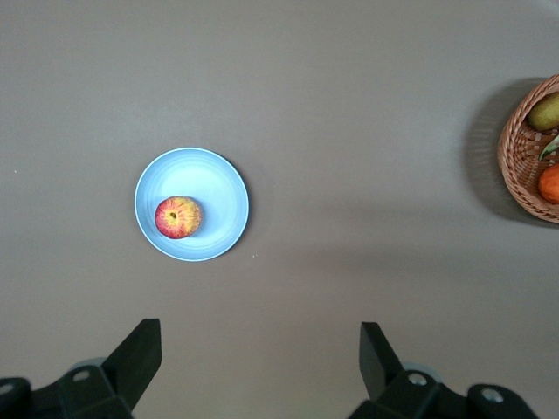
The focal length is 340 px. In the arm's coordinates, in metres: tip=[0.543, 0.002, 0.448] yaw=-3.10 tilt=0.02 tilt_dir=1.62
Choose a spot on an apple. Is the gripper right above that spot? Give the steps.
Apple: at (177, 213)
Spot straight below the gripper: (276, 221)
Offset right in the picture ~ -0.159 m
Offset up in the picture ~ 0.025 m
Picture right, in the arm's axes = (cos(yaw), sin(yaw)) = (cos(-3.10), sin(-3.10)) = (-0.999, -0.042)
Picture up, in the arm's axes = (-sin(yaw), cos(yaw)) = (0.042, -0.999)
Move = offset right * picture right + offset up * picture up = -0.159 * (-0.999, -0.042) + 0.025 * (0.042, -0.999) = (0.160, -0.018) m
Target = tip + move = (0.543, 0.002) + (0.160, -0.018) = (0.703, -0.016) m
Distance to move = sqrt(0.160**2 + (-0.018)**2) = 0.161 m
Lined up (within 0.02 m)? 0.161 >= 0.02, so no
